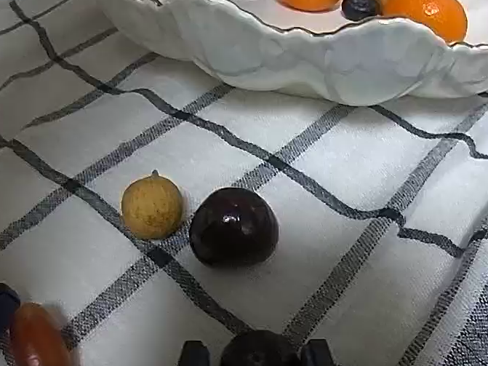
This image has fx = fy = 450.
If you read the photo like a line of Hebrew text, does the little yellow-brown fruit at (152, 202) come before or after the middle?
After
If the small dark round fruit at (233, 225) and the little yellow-brown fruit at (152, 202) swapped places, which way would the little yellow-brown fruit at (152, 202) have to move across the image, left or right?
Right
